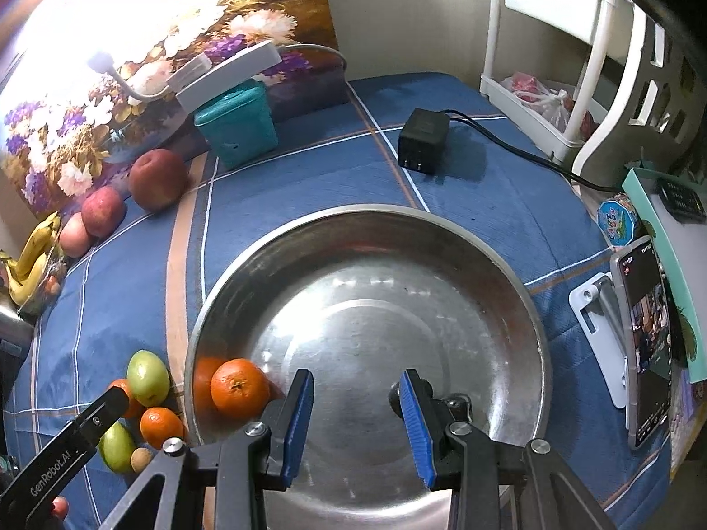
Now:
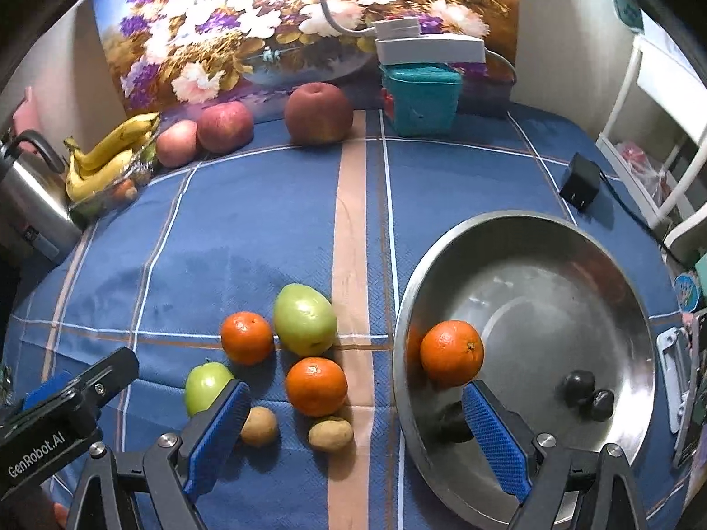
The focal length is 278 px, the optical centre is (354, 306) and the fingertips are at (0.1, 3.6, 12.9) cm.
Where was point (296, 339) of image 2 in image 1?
[137, 396]
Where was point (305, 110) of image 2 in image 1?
[139, 184]
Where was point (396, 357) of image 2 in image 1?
[187, 403]
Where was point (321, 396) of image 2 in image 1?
[157, 437]
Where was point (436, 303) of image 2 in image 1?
[230, 343]
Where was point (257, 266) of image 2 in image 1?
[127, 338]
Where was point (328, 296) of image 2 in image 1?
[164, 353]
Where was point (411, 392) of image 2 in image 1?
[205, 430]
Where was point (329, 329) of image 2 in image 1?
[155, 384]
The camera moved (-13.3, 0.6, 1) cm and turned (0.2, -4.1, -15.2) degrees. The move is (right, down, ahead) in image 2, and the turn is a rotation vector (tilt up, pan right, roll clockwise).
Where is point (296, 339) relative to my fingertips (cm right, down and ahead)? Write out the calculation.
In image 1: (137, 396)
Lens distortion: too large to triangulate
Depth ≈ 16.0 cm
Right of the camera = (x − centre x) × depth / focal length = (296 − 354) × 16.0 / 278 = -3.3 cm
Down from the camera = (y − centre y) × depth / focal length = (339 − 306) × 16.0 / 278 = 1.9 cm
From the fingertips = (right, down, depth) − fingertips = (-3.3, 1.9, 16.0) − (0.1, 3.6, 12.9) = (-3.4, -1.7, 3.1) cm
Would closing now pinch that exact spot? no
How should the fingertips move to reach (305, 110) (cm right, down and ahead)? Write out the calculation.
In image 1: (139, 184)
Lens distortion: too large to triangulate
Depth ≈ 22.8 cm
Right of the camera ≈ -4.9 cm
Down from the camera ≈ -20.0 cm
From the fingertips = (right, down, depth) − fingertips = (-4.9, -20.0, 22.8) − (0.1, 3.6, 12.9) = (-5.0, -23.6, 9.9) cm
Would closing now pinch that exact spot? no
